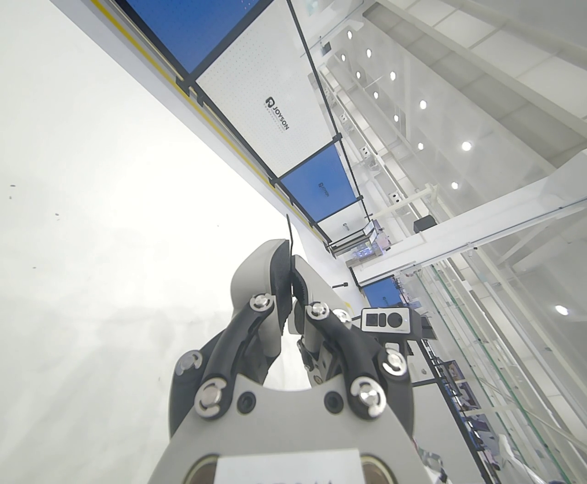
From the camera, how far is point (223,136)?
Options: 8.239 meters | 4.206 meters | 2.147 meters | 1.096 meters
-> 2.147 meters
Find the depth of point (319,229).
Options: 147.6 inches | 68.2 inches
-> 147.6 inches
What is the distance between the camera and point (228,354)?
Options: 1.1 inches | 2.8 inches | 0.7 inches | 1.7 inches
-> 2.8 inches
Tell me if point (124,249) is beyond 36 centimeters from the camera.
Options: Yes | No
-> No
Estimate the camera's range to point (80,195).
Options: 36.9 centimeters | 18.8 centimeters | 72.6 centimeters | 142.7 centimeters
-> 18.8 centimeters
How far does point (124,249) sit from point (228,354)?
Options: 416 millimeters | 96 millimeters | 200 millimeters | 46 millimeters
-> 200 millimeters
